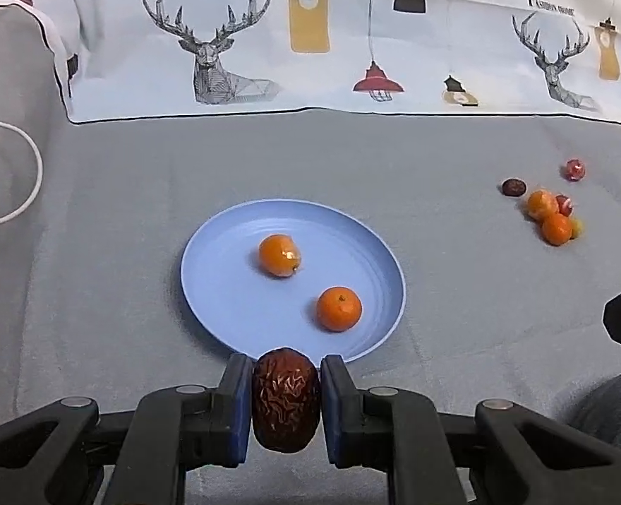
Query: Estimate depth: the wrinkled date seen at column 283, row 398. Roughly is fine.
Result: 13 centimetres
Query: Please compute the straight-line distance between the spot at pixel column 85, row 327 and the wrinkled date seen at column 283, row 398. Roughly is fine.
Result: 33 centimetres
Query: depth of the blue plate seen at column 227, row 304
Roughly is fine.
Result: 44 centimetres
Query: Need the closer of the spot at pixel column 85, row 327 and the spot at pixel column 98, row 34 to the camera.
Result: the spot at pixel column 85, row 327
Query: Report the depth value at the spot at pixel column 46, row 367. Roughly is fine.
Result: 37 centimetres
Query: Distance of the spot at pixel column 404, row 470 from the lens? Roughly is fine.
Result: 7 centimetres
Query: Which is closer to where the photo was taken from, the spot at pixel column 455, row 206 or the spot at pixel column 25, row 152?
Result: the spot at pixel column 25, row 152
